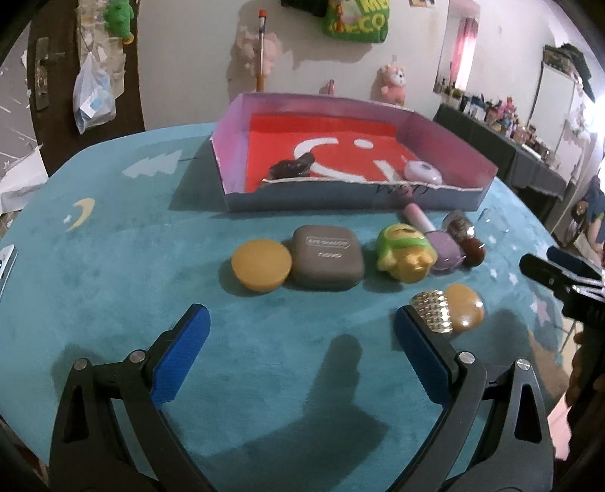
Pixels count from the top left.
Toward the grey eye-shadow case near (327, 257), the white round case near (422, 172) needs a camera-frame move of 5.1 inches left, 3.7 inches down and 3.8 inches back.
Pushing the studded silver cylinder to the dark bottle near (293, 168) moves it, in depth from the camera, farther
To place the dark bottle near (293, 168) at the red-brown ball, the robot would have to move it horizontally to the right in the image.
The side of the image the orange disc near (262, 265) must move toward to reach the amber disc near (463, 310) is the right.
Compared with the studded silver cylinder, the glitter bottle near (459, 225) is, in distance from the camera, farther.
